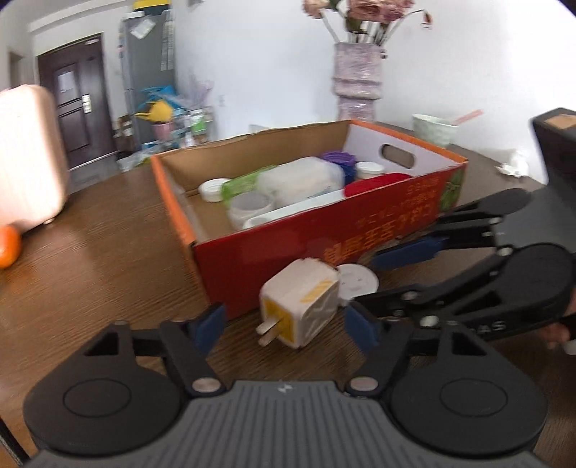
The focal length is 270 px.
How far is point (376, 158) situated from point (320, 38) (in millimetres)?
812

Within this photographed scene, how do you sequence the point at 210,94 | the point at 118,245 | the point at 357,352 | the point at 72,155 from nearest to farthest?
1. the point at 357,352
2. the point at 118,245
3. the point at 210,94
4. the point at 72,155

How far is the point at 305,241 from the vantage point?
175 mm

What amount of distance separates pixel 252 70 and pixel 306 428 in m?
1.58

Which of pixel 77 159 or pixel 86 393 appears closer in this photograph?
pixel 86 393

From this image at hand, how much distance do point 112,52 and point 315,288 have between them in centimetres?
476.2

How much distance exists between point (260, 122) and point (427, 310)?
58.03 inches

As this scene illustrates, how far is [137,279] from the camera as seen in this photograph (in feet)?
0.70

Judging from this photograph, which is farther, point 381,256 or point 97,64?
point 97,64

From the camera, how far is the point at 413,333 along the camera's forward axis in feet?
0.29

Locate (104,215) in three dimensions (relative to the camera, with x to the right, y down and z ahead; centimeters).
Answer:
(-25.6, -3.5, 31.5)

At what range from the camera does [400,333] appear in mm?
84

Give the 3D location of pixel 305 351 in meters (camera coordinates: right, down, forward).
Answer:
(0.012, 0.070, 0.159)

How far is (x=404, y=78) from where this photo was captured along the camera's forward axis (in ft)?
2.12

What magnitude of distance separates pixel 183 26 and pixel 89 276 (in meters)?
2.67

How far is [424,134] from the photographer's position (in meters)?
0.53

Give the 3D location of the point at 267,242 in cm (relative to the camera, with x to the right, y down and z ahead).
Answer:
(-1.1, 0.1, 15.8)

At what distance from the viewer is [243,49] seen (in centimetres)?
125.3

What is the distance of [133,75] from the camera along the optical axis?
202.5 cm

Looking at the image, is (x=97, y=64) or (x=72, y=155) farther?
(x=72, y=155)

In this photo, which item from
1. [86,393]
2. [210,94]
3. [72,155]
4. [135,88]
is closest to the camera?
[86,393]

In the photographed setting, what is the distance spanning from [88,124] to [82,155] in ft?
1.69

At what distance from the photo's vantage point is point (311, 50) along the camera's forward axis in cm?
91.1
